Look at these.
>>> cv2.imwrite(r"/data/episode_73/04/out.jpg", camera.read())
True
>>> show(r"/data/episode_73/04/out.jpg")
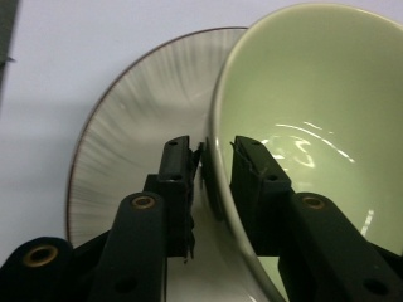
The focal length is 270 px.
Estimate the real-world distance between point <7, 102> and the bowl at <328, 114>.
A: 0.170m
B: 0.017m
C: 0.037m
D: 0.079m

A: 0.170m

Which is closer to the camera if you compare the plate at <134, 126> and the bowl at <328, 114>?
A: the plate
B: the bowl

A: the plate

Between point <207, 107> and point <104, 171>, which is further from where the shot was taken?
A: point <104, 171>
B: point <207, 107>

B: point <207, 107>

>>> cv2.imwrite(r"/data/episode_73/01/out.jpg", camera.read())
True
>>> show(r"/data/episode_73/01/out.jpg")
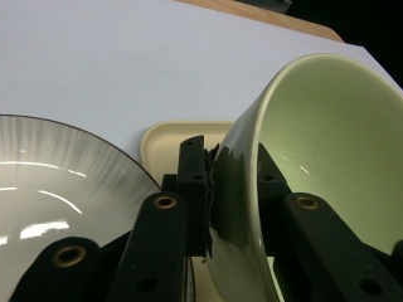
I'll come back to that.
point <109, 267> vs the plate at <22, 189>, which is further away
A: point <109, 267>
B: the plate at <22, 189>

B: the plate at <22, 189>

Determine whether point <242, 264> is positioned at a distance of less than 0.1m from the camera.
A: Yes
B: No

A: Yes

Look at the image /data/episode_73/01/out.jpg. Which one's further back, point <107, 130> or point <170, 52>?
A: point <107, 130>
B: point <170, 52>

B: point <170, 52>

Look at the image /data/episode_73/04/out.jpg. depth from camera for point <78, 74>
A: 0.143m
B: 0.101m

A: 0.143m

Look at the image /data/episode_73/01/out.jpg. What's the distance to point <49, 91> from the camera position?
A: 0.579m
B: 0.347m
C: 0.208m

C: 0.208m

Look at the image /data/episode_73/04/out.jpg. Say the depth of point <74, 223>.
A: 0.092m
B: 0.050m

A: 0.092m

